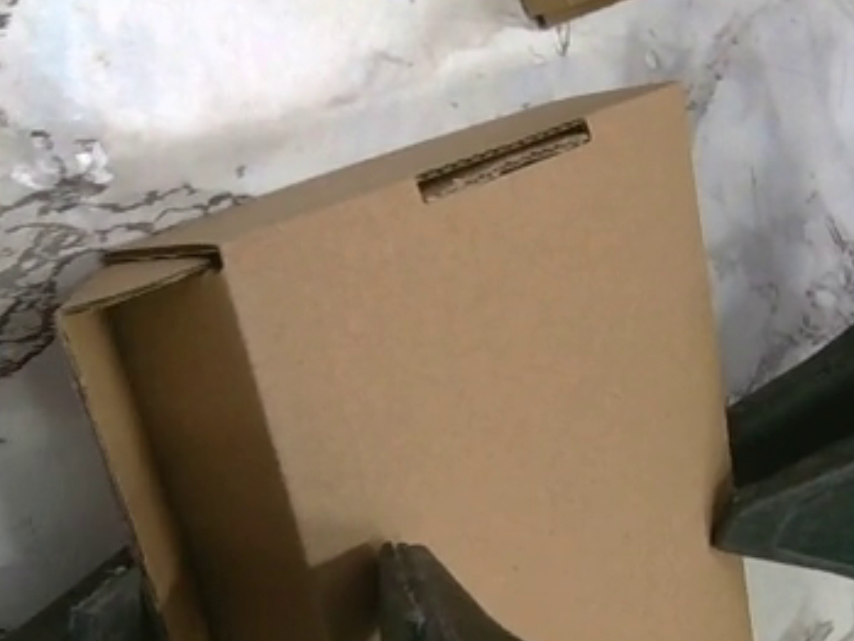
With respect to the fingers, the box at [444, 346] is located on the right.
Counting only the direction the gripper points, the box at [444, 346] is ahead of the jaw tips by 1.1 inches.
